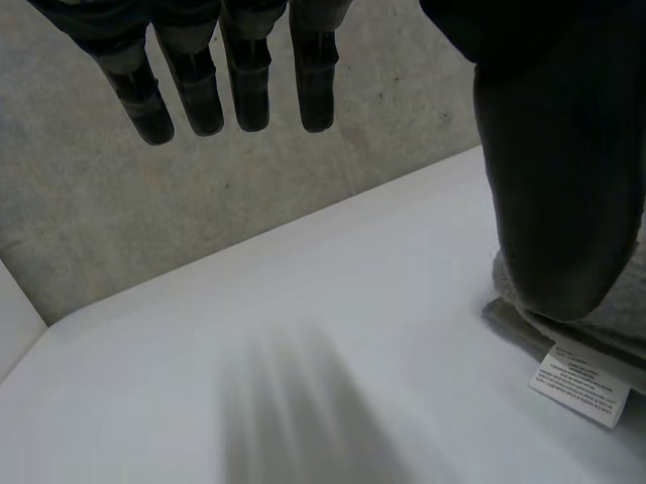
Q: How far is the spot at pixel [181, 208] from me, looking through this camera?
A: 66.2 centimetres
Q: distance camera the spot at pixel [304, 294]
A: 47.3 centimetres
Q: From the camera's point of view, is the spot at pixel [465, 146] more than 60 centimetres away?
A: yes
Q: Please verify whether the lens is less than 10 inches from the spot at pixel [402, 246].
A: no
